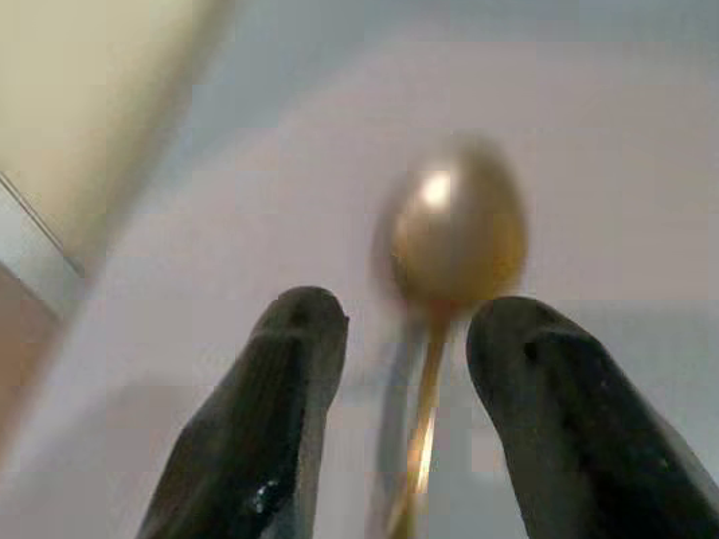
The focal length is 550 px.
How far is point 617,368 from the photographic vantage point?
7.3 cm

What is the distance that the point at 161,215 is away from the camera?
17.9 cm

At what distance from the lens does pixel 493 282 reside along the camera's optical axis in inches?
6.12

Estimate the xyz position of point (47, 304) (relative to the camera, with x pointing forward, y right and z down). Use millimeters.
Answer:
(164, -94, 10)

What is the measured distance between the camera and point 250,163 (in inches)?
7.52

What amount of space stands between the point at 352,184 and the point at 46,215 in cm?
9.8

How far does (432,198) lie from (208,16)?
0.501 feet

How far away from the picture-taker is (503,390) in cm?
8.3

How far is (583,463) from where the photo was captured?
0.06 meters

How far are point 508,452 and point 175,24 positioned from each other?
221mm

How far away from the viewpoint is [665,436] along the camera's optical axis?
6.3 cm

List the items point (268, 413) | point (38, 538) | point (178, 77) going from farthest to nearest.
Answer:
1. point (178, 77)
2. point (38, 538)
3. point (268, 413)

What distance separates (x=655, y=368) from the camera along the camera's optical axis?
0.465 ft

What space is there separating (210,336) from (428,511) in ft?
0.24

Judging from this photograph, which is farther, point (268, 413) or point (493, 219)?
point (493, 219)

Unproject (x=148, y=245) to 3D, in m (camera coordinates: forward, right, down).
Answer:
(0.173, -0.067, -0.008)

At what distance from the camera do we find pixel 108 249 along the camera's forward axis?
0.567 feet

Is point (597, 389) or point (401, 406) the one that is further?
point (401, 406)

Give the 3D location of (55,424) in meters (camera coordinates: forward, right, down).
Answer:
(0.140, -0.078, 0.040)

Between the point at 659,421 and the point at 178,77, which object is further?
the point at 178,77

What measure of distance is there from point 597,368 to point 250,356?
0.151 ft

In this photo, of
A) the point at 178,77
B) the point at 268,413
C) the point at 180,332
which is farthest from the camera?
the point at 178,77

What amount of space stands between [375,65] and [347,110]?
0.101ft
